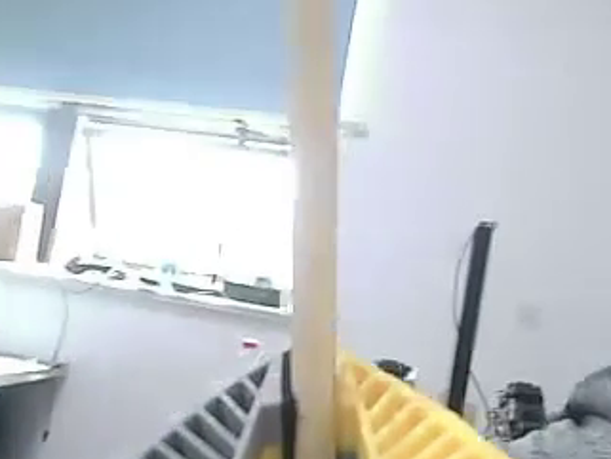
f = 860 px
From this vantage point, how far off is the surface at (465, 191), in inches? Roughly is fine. 92 inches
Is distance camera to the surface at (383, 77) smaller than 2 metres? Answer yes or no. no
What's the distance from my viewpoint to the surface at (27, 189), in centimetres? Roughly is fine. 268 centimetres
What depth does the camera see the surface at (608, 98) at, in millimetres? 2274 millimetres
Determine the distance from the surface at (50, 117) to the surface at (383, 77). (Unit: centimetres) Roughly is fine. 103 centimetres
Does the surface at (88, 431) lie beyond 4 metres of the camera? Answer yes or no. no
